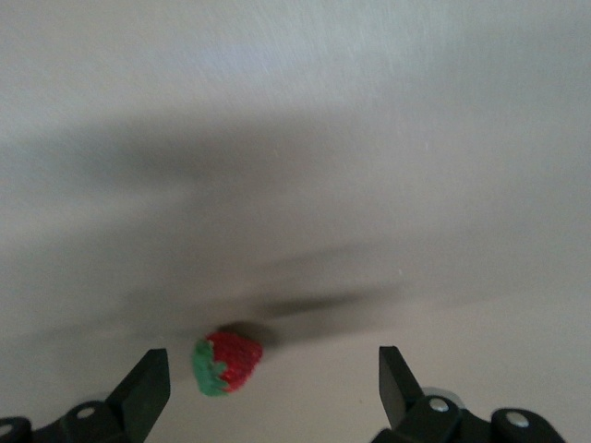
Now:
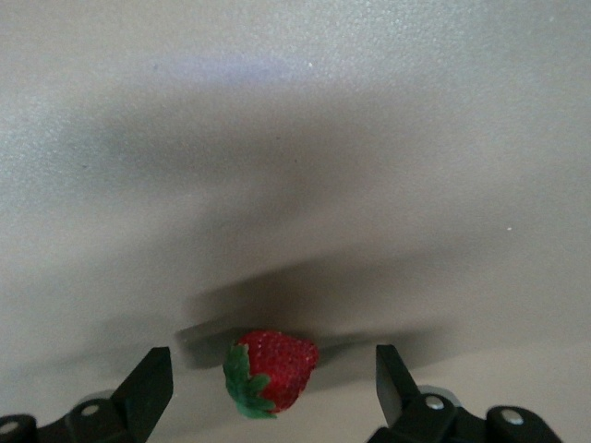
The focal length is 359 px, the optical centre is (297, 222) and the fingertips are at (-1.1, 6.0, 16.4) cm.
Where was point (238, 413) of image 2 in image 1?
[199, 391]
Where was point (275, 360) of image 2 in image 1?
[230, 353]
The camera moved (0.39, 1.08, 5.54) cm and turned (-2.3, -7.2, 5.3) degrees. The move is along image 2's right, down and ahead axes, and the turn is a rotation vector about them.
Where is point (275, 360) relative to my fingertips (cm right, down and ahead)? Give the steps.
Same point in image 1: (230, 353)
Lens distortion: small
Corrected for the turn = (230, 353) rotated by (2.3, 7.2, -5.3) degrees = (288, 339)
Shift in y = 339 - 360 = -21 px
Pixels from centre = 339 - 222 = 117 px
Depth = (focal length × move down - pixels from centre × move ahead) / shift = (359 × 1.08 - 117 × 5.54) / (-21) = (387.72 - 648.18) / (-21) = -260.46 / (-21) = 12.4 cm
Right of the camera = (x - centre x) × depth / focal length = (275 - 297) × 12.4 / 359 = -0.8 cm
Down from the camera = (y - centre y) × depth / focal length = (360 - 222) × 12.4 / 359 = 4.8 cm
From the fingertips = (right, down, depth) - fingertips = (-0.8, 4.8, 12.4) - (-1.1, 6.0, 16.4) = (0.3, -1.2, -4.0) cm
Would closing now pinch that exact spot? maybe
